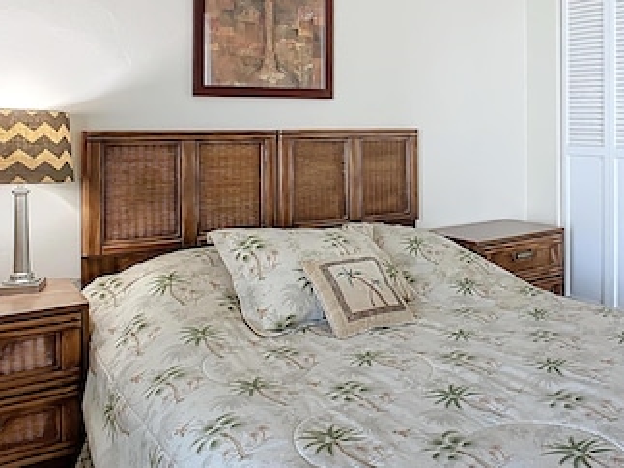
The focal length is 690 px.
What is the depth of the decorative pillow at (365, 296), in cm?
232.0
